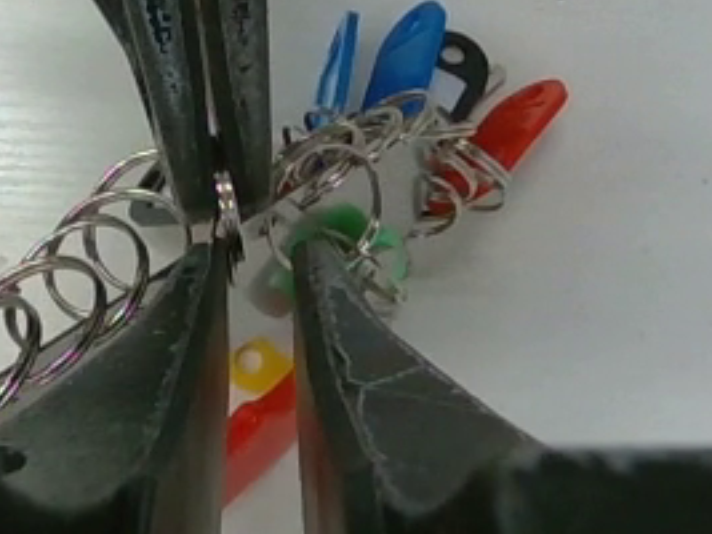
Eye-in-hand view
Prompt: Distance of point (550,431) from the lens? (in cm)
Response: 24.6

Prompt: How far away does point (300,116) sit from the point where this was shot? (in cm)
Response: 24.8

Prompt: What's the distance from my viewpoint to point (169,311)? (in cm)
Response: 11.3

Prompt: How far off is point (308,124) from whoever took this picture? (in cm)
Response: 24.7

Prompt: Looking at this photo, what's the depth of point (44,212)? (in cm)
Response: 23.3

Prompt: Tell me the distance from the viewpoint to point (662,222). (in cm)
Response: 25.9

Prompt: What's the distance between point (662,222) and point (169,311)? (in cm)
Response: 17.5

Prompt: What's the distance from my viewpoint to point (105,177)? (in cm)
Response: 23.5

